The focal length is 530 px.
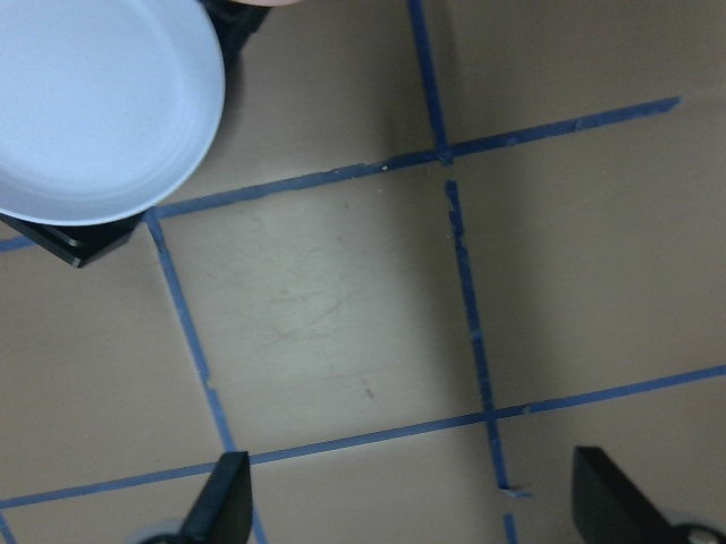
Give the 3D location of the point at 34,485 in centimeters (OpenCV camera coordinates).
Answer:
(-30.8, 19.7, 48.7)

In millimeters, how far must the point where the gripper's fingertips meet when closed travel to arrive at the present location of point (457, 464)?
360

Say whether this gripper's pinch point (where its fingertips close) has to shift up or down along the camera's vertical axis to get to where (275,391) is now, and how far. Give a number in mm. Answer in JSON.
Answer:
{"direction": "down", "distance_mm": 46}

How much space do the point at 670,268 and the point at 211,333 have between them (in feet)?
1.283

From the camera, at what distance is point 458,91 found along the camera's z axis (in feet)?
1.296

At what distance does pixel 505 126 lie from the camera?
0.403 meters

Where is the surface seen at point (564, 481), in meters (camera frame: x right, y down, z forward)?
(0.189, 0.197, 0.500)

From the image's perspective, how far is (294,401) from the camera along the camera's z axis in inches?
18.44

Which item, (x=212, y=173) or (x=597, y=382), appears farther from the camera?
(x=597, y=382)

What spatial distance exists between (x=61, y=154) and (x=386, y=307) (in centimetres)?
27.2

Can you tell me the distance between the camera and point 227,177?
41.1 cm

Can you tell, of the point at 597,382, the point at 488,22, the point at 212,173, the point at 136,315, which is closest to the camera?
the point at 488,22

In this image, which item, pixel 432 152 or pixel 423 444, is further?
pixel 423 444

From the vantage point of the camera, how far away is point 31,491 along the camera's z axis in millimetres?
489

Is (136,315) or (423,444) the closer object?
(136,315)

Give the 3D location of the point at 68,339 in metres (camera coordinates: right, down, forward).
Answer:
(-0.252, 0.056, 0.446)

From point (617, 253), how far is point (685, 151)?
9.3cm

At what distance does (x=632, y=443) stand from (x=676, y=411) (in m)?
0.049

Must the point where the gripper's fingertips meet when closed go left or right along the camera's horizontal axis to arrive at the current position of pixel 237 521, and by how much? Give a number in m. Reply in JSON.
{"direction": "left", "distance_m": 0.045}

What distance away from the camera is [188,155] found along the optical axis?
37.1 centimetres

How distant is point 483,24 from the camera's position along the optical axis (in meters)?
0.382

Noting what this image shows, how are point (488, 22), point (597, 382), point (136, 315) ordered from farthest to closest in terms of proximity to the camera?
point (597, 382) > point (136, 315) > point (488, 22)

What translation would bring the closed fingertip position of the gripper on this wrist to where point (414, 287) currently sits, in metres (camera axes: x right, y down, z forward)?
(0.028, -0.046, 0.280)

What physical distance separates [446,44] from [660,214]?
22.1cm

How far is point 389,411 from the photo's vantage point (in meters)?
0.474

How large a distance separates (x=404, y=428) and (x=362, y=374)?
67 mm

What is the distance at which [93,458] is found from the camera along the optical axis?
0.480 metres
